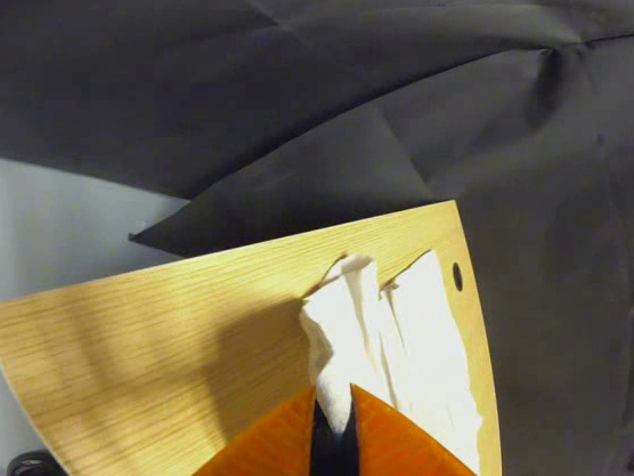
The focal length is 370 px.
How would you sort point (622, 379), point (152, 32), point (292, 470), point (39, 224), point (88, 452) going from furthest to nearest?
1. point (39, 224)
2. point (622, 379)
3. point (152, 32)
4. point (88, 452)
5. point (292, 470)

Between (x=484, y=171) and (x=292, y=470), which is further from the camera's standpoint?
(x=484, y=171)

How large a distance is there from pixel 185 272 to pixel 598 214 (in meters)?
0.718

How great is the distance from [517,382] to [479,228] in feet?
1.419

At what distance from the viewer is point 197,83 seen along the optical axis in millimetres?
518

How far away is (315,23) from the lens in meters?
0.418

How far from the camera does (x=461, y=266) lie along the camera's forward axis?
0.658 m

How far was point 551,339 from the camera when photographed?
2.131ft

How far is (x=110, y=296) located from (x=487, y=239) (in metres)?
0.739

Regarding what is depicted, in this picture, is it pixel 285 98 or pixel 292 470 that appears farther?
pixel 285 98

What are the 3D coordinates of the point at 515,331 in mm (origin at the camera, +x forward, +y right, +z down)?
(704, 443, 237)

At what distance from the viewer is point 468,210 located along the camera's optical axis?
737 millimetres

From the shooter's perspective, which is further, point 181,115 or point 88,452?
point 181,115

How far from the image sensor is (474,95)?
57.3cm

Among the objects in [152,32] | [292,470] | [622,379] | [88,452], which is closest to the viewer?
[292,470]

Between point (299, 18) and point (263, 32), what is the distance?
0.053m

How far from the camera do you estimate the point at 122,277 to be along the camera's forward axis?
14.9 centimetres

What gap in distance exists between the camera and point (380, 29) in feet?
1.436

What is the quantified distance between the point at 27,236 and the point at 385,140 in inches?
32.77

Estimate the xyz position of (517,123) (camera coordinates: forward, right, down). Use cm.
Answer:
(58.2, 37.3, -24.6)

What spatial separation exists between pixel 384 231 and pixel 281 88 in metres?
0.354

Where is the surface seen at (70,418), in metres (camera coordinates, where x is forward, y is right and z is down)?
(0.107, -0.103, 0.083)

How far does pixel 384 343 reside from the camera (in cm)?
31.7
